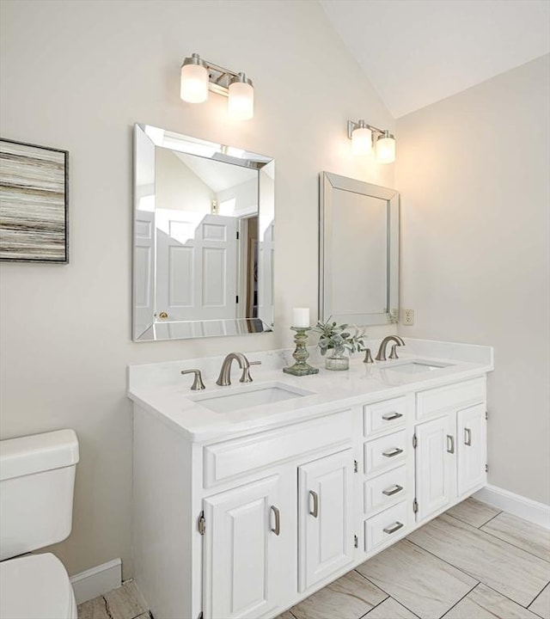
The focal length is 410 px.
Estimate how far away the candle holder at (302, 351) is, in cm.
193.8
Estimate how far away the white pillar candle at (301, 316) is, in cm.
193.9
